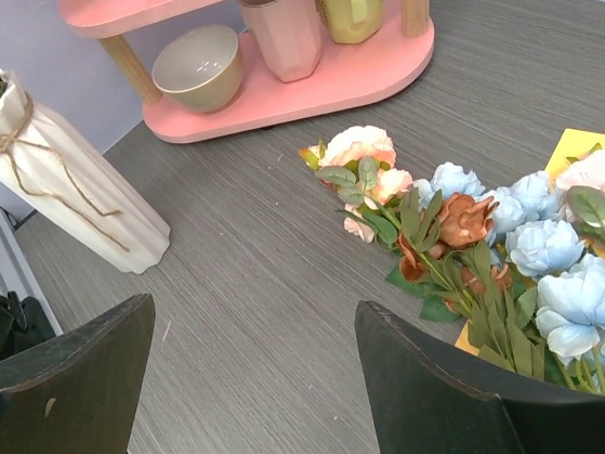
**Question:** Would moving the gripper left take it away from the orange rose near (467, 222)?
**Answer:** Yes

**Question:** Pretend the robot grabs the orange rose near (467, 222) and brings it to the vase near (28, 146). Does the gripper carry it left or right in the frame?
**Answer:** left

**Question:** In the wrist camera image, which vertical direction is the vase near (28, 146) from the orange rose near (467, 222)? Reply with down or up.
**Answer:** up

